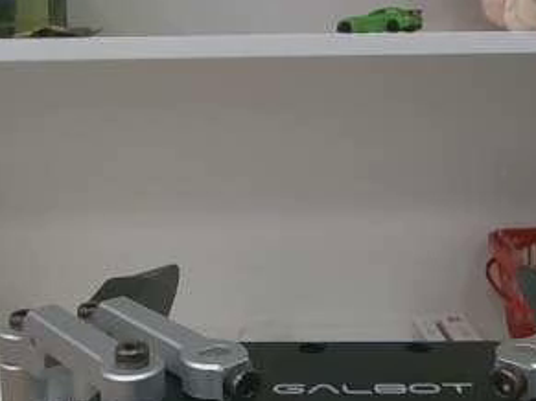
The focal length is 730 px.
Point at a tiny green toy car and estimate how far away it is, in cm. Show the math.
Location: (393, 19)
Opposite edges: (343, 19), (422, 19)
Span in pixels = 422 - 343 = 79 px
Actual span: about 7.4 cm
Depth = focal length * actual span / span in pixels = 730 * 7.4 / 79 = 68.4 cm
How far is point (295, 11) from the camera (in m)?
0.834
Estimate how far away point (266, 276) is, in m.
0.862
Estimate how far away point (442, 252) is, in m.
0.867
